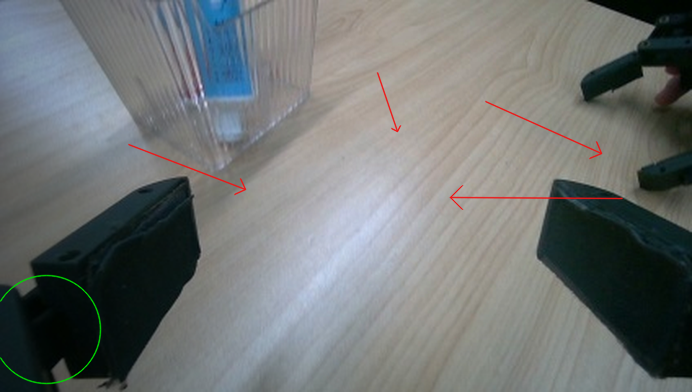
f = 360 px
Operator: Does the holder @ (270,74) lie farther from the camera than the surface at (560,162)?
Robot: No.
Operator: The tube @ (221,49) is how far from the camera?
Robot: 17.1 centimeters.
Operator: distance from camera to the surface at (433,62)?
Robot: 30.6 centimeters.
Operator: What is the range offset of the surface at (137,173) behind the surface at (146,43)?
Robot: 4.7 centimeters.
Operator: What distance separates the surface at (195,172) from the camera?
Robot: 21.5 centimeters.
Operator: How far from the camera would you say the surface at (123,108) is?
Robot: 24.1 centimeters.
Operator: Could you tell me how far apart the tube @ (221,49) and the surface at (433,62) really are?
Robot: 19.7 centimeters.
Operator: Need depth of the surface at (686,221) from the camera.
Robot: 22.6 centimeters.
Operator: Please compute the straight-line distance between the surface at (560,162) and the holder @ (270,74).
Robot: 20.6 centimeters.
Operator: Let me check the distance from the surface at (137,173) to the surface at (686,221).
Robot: 34.4 centimeters.
